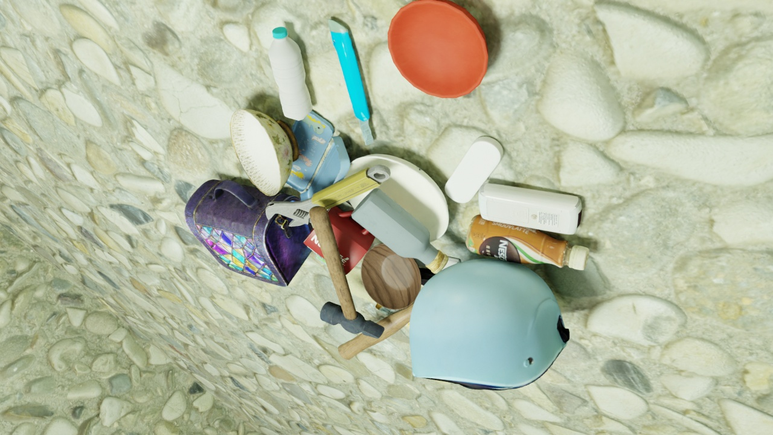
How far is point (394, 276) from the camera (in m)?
0.955
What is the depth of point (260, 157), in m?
0.860
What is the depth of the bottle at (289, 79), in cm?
77.8
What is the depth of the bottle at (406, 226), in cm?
86.1
